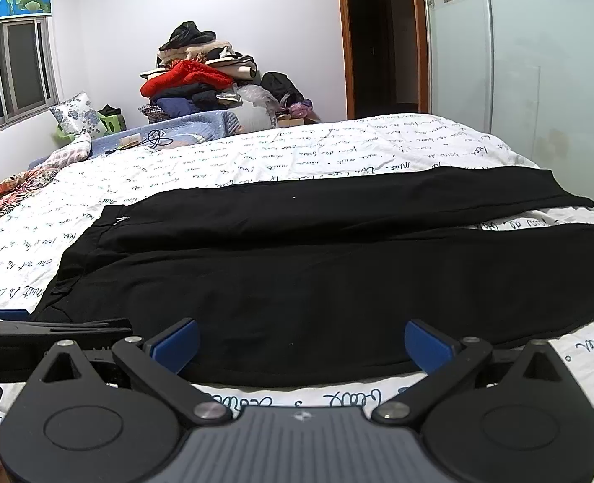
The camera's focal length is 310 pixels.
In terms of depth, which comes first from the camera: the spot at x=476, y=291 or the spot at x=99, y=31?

The spot at x=476, y=291

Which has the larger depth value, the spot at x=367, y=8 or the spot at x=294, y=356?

The spot at x=367, y=8

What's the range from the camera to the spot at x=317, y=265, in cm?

30.5cm

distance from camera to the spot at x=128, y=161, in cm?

81.1cm

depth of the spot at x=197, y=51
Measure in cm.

208.1cm

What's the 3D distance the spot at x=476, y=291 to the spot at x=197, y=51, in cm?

259.9cm

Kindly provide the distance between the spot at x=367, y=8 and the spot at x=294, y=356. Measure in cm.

386.4cm

